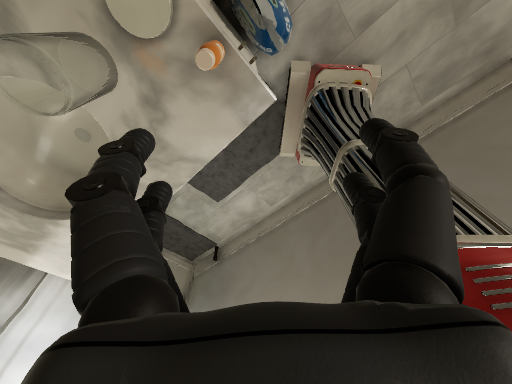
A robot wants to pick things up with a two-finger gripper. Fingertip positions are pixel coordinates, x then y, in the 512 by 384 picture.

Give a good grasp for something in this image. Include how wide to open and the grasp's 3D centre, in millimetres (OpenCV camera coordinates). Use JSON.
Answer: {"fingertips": [[197, 37], [220, 72]], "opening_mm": 49, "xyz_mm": [-65, -189, 293]}

